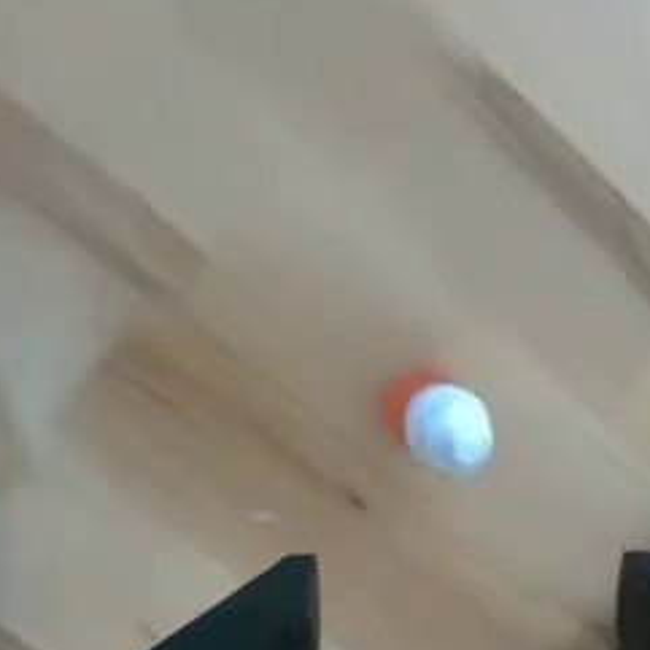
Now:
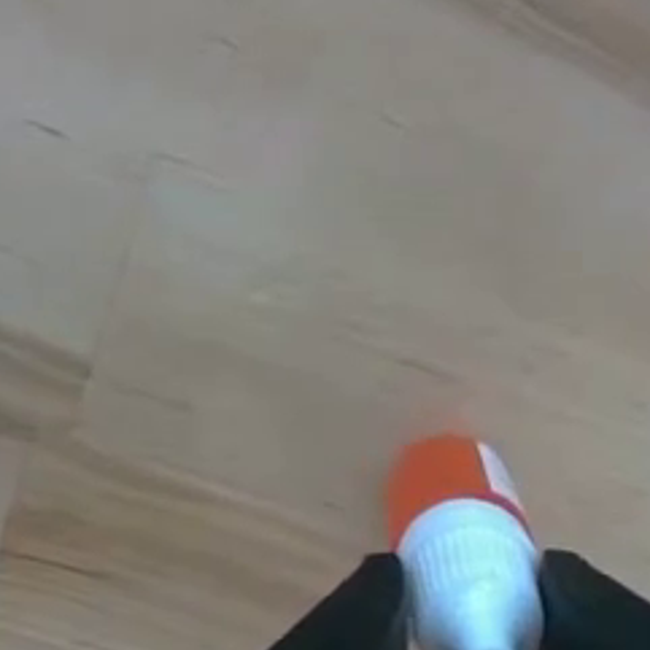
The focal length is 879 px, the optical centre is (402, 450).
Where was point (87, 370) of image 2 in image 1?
[204, 261]
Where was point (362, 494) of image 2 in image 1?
[345, 392]
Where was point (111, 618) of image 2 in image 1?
[154, 431]
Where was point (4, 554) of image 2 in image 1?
[106, 366]
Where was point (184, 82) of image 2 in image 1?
[324, 115]
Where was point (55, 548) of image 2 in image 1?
[136, 371]
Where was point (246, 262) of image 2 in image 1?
[323, 227]
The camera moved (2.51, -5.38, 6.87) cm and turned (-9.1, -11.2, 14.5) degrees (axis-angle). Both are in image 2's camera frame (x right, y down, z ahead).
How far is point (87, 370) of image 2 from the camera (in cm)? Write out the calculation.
Same point in image 1: (204, 261)
Lens distortion: small
Corrected for the turn = (204, 261) rotated by (9.1, 11.2, -14.5) degrees = (314, 154)
Parallax in x = 314 - 87 = 227 px
Pixels from centre = 314 - 402 = -88 px
Depth = (focal length · move right - pixels from centre · move ahead) / parallax = (879 · 2.51 - (-88) · 6.87) / 227 = (2206.29 - (-604.56)) / 227 = 2810.85 / 227 = 12.4 cm
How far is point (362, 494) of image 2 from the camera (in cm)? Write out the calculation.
Same point in image 1: (345, 392)
Lens distortion: small
Corrected for the turn = (345, 392) rotated by (9.1, 11.2, -14.5) degrees = (486, 244)
Parallax in y = 244 - 494 = -250 px
Pixels from centre = 244 - 450 = -206 px
Depth = (focal length · move down - pixels from centre · move ahead) / parallax = (879 · (-5.38) - (-206) · 6.87) / (-250) = (-4729.02 - (-1415.22)) / (-250) = -3313.8 / (-250) = 13.3 cm
